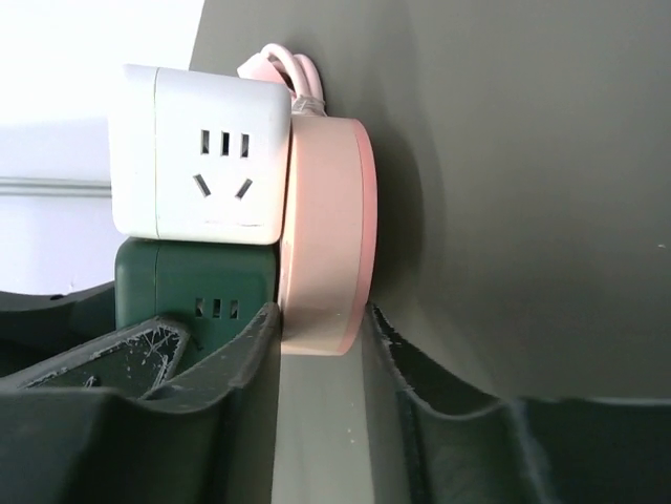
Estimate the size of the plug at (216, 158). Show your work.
Actual size ≈ 5.9 cm
Edge pixels: (110, 149), (286, 164)
Size in pixels = √((286 − 110)² + (164 − 149)²) = 177 px
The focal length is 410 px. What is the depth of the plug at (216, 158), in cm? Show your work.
Depth = focal length × actual size / size in pixels = 410 × 5.9 / 177 = 13.7 cm
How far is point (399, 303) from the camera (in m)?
0.17
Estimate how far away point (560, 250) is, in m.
0.11
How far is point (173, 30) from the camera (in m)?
0.53
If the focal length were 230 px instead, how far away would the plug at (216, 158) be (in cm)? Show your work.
Depth = focal length × actual size / size in pixels = 230 × 5.9 / 177 = 7.7 cm
